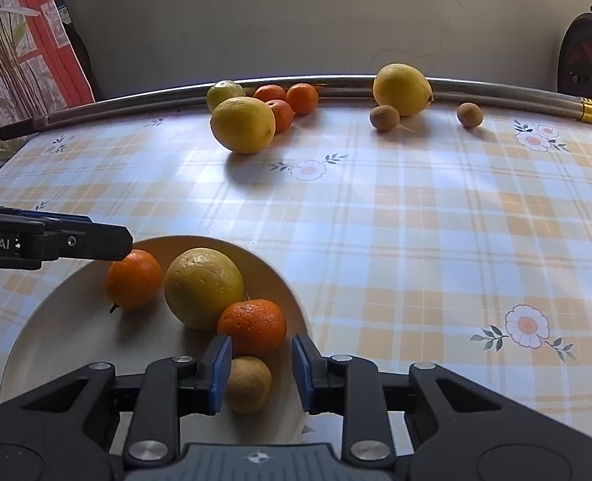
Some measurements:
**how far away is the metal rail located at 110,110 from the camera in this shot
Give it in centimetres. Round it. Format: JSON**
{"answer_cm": 48}

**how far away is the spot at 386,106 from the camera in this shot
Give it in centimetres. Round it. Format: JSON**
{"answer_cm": 34}

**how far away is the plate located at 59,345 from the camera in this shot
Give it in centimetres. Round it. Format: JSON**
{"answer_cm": 21}

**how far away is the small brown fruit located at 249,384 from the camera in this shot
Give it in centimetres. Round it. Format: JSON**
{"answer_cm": 16}

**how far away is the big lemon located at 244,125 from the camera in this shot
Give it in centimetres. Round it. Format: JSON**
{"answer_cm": 32}

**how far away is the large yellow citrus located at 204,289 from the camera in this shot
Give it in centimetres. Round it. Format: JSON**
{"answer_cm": 19}

